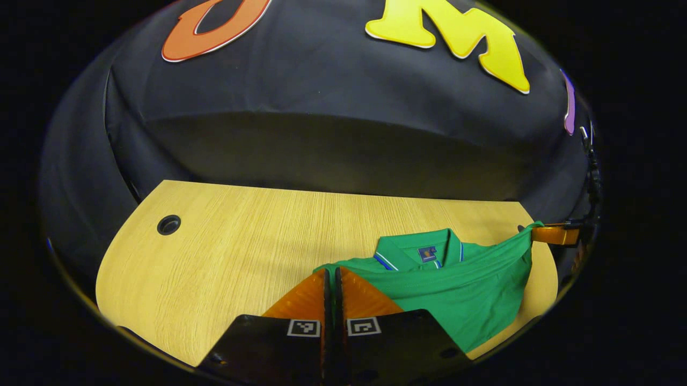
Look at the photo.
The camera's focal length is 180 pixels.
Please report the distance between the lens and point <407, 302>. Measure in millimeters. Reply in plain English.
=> The distance between the lens and point <407, 302> is 161 mm.
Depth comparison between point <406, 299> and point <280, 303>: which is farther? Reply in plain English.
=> Comparing point <280, 303> and point <406, 299>, the more distant object is point <406, 299>.
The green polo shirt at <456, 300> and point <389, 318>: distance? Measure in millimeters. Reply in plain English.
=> From the green polo shirt at <456, 300> to point <389, 318> it is 184 mm.
